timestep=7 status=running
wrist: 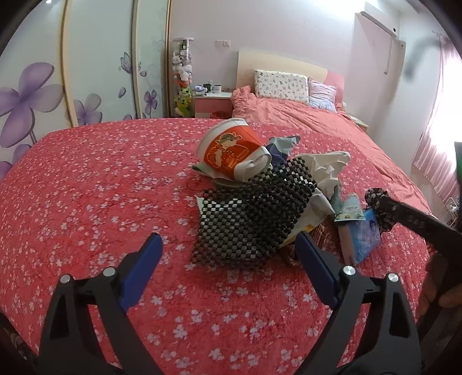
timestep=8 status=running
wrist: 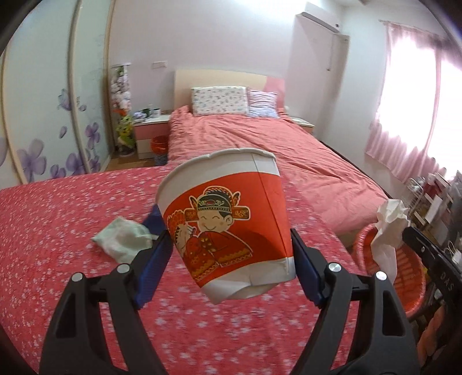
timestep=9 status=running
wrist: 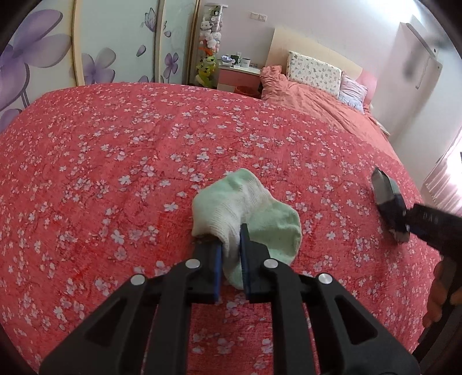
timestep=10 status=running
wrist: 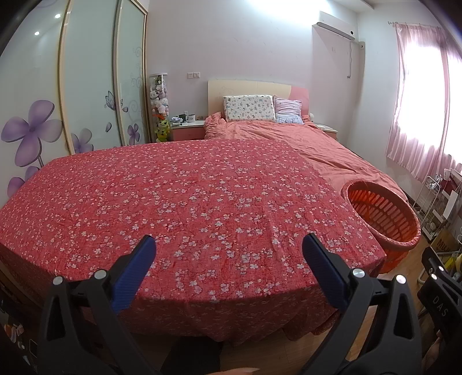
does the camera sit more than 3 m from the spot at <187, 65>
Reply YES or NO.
NO
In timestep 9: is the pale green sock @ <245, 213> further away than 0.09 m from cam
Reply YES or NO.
YES
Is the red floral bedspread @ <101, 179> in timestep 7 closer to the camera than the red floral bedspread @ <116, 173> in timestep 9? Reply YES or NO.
NO
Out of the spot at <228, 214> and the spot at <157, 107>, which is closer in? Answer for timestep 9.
The spot at <228, 214>
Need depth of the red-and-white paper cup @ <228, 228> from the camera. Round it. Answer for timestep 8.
Around 0.09 m
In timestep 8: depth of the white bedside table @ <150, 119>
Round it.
Around 1.72 m
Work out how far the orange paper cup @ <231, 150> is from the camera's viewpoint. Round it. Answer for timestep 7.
Around 0.23 m
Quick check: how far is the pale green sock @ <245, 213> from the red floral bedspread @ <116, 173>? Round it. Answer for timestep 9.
Around 0.12 m
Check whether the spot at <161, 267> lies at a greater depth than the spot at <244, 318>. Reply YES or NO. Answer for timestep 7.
YES
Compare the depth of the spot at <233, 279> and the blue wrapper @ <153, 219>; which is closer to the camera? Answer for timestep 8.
The spot at <233, 279>
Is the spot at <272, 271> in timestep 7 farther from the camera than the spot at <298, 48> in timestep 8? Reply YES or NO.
NO
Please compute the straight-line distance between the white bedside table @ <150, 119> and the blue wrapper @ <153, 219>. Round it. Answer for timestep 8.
Around 1.84 m
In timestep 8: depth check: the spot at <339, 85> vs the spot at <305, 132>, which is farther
The spot at <339, 85>
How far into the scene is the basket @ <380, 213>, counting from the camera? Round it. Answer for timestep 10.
Around 0.43 m
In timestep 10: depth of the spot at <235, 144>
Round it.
Around 0.61 m
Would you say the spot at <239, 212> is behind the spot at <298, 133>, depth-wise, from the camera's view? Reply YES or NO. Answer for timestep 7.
NO
